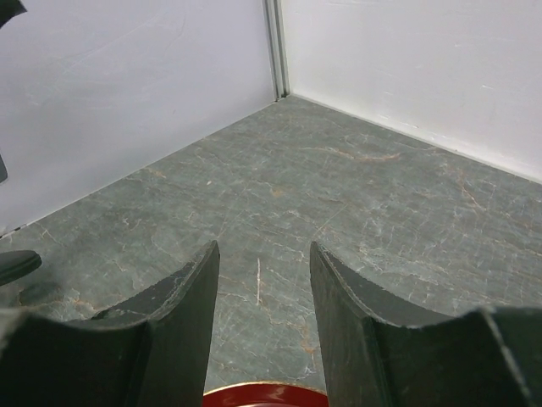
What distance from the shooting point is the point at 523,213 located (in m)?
0.427

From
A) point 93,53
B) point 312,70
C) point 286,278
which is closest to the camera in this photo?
point 286,278

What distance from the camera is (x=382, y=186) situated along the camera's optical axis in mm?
504

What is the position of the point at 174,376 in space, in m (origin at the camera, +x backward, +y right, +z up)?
(-0.077, -0.022, -0.040)

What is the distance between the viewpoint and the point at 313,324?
0.354 meters

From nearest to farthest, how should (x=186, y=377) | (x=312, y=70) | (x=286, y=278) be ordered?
1. (x=186, y=377)
2. (x=286, y=278)
3. (x=312, y=70)

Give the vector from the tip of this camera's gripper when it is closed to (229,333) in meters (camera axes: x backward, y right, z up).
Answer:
(-0.211, -0.041, -0.120)

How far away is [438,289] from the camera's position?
363 millimetres

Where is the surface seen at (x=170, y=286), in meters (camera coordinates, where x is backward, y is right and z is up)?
(-0.095, -0.029, -0.024)

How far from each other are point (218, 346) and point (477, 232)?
0.342 m

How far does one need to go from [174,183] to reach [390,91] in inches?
17.08

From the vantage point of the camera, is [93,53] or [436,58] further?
[93,53]

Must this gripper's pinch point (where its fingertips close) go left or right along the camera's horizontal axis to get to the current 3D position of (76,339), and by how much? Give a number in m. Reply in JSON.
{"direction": "left", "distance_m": 0.023}

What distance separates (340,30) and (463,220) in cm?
43.3

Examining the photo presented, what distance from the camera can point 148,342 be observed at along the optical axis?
0.198ft

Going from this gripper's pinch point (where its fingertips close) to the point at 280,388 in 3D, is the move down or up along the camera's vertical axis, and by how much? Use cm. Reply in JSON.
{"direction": "down", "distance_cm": 14.0}

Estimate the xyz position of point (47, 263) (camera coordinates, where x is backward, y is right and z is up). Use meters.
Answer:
(-0.482, -0.327, -0.087)

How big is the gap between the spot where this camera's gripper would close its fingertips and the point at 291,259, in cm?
28.1

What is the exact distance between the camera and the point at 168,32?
63.8 cm

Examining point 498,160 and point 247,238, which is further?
point 498,160

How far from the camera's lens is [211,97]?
0.756 metres

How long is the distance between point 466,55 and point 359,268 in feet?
1.197

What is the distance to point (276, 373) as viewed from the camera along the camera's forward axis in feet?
1.054

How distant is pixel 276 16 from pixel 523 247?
25.70 inches

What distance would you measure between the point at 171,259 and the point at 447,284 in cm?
34.5

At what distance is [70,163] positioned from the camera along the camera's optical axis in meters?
0.632

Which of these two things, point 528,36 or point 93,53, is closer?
point 528,36
